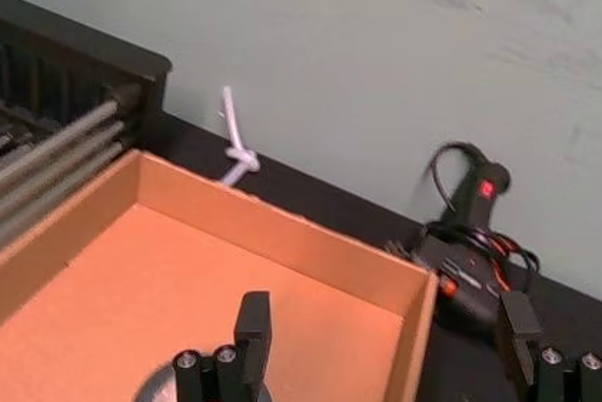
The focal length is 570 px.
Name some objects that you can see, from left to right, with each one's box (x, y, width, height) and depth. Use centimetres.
white cable tie: [222, 86, 38, 100], 41.2 cm
black electric tool: [390, 142, 149, 197], 34.6 cm

